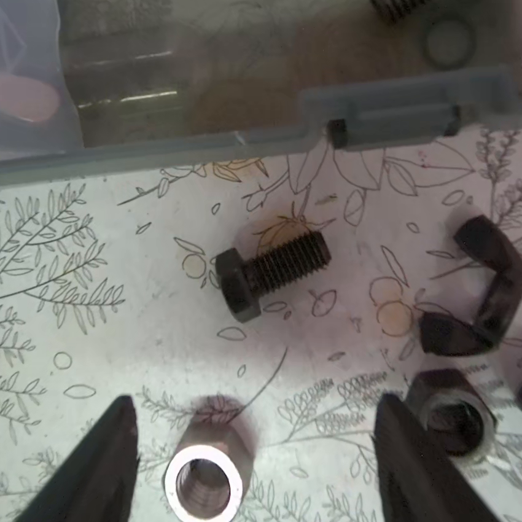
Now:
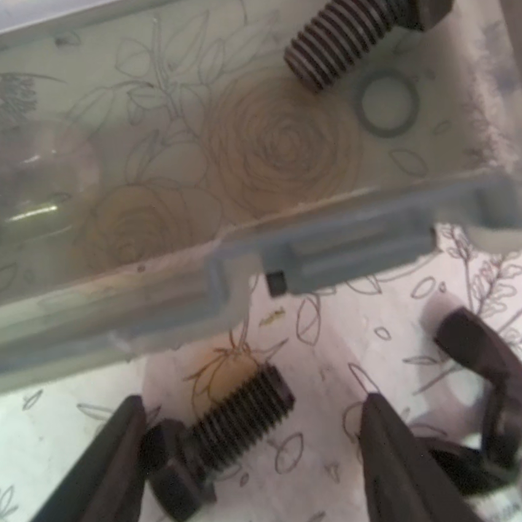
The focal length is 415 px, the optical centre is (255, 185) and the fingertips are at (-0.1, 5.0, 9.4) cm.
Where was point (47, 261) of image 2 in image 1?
[165, 130]
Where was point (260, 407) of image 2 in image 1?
[305, 254]
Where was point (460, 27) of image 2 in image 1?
out of view
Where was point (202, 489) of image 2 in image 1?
[254, 299]
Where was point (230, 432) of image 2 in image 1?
[280, 264]
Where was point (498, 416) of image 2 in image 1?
[493, 293]
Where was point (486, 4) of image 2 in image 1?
out of view
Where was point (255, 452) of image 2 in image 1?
[298, 295]
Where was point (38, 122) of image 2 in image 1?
[171, 25]
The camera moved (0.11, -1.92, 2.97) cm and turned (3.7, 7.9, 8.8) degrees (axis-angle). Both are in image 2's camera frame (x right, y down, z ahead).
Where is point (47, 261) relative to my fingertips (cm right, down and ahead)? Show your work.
Same point in image 1: (165, 130)
Lens distortion: small, but non-square pixels can throw off triangulation
Depth ≈ 9.9 cm
Right of the camera = (x - centre x) · depth / focal length = (47 - 255) · 9.9 / 415 = -5.0 cm
Down from the camera = (y - centre y) · depth / focal length = (261 - 185) · 9.9 / 415 = 1.8 cm
Offset = (right, down, depth) - fingertips = (-5.0, 1.8, 9.9) - (-0.1, 5.0, 9.4) = (-4.9, -3.2, 0.5) cm
Is that point where the fingertips would close? no
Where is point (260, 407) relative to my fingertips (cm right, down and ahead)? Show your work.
Same point in image 1: (305, 254)
Lens distortion: small
Corrected for the turn = (305, 254) rotated by (-3.7, -7.9, -8.8) degrees = (260, 277)
Parallax in y = 277 - 407 = -130 px
Pixels from centre = 277 - 185 = 92 px
Depth = (focal length · move down - pixels from centre · move ahead) / parallax = (415 · (-1.92) - 92 · 2.97) / (-130) = (-796.8 - 273.24) / (-130) = -1070.04 / (-130) = 8.2 cm
Right of the camera ≈ 0.1 cm
Down from the camera ≈ 4.1 cm
Offset = (right, down, depth) - fingertips = (0.1, 4.1, 8.2) - (-0.1, 5.0, 9.4) = (0.2, -0.9, -1.2) cm
Is that point where the fingertips would close? maybe
